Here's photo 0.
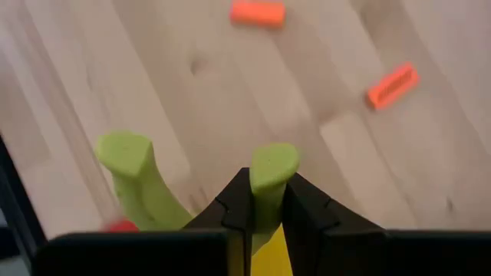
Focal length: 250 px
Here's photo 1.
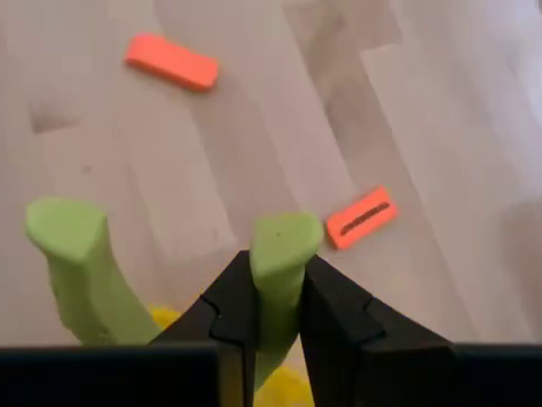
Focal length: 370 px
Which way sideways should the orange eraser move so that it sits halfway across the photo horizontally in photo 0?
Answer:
Left
